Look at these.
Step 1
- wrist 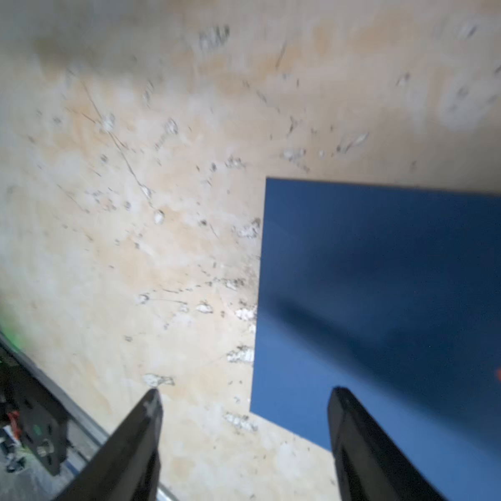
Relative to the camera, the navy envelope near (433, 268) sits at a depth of 94 mm.
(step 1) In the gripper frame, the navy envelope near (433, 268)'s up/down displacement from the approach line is 39 mm up.
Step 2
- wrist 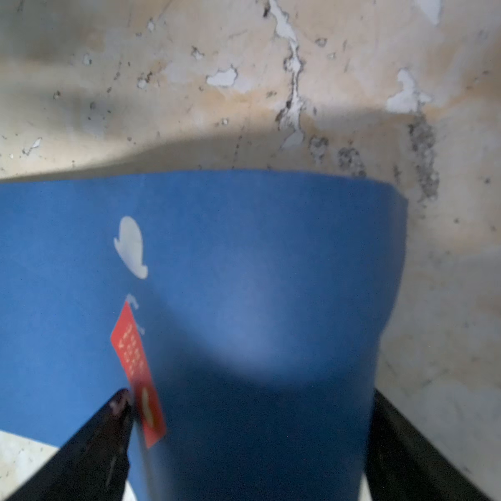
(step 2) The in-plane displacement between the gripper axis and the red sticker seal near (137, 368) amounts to 29 mm to the left and 22 mm up.
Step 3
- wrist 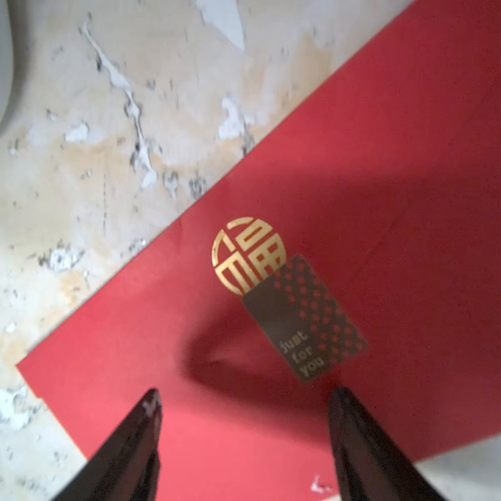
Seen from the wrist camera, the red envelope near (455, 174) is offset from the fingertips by 61 mm to the right.
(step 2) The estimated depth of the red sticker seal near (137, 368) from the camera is 80 mm.
